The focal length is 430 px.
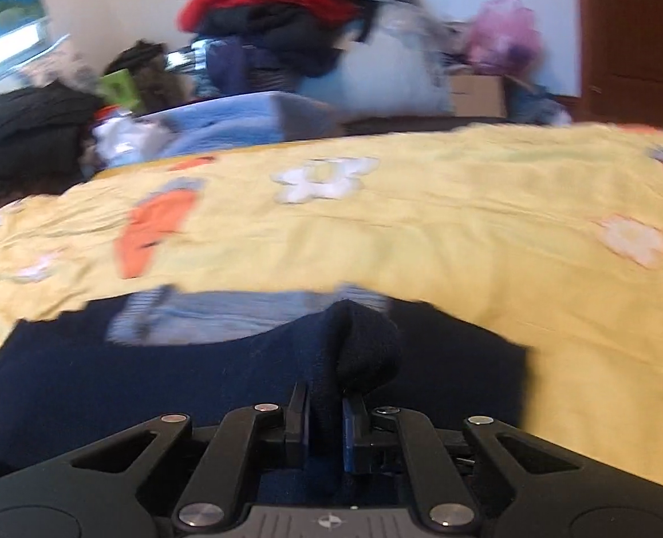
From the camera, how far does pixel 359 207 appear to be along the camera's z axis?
364mm

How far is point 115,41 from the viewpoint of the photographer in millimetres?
2244

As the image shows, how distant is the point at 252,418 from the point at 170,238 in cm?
34.3

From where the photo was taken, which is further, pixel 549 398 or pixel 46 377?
pixel 46 377

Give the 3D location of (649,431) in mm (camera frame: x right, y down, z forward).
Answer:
(161, 79, 158)

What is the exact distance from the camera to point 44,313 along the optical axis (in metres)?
0.351

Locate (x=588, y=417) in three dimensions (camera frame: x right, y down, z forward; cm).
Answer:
(13.0, 7.3, 17.7)

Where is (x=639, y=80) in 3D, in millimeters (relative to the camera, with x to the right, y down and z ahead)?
(1444, -910, 1467)

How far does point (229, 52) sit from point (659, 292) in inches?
56.78

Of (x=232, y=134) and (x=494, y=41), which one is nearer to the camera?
(x=232, y=134)

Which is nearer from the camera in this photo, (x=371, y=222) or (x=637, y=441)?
(x=637, y=441)

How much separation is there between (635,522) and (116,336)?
332 mm

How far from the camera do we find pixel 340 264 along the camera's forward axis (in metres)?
0.311

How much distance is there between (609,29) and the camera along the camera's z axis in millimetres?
1392

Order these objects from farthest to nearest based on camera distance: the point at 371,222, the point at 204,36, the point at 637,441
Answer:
the point at 204,36
the point at 371,222
the point at 637,441

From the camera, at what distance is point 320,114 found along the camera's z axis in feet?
2.487

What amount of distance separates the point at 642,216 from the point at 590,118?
1.825 meters

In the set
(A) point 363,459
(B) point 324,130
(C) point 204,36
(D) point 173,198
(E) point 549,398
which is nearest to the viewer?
(A) point 363,459

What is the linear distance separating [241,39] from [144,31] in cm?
141.5

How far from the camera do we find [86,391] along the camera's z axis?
0.238 metres

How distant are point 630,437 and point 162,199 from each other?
1.612ft

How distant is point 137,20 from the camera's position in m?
2.155

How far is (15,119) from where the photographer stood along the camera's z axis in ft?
2.068
